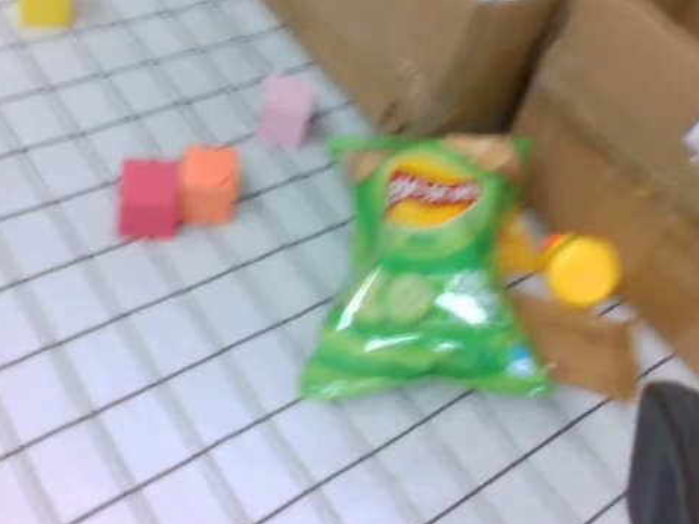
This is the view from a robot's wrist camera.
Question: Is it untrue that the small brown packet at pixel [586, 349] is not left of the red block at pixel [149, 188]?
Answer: No

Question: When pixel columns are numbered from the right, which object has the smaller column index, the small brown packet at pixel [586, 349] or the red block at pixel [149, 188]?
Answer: The small brown packet

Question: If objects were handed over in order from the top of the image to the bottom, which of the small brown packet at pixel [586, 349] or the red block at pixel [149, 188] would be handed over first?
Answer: The red block

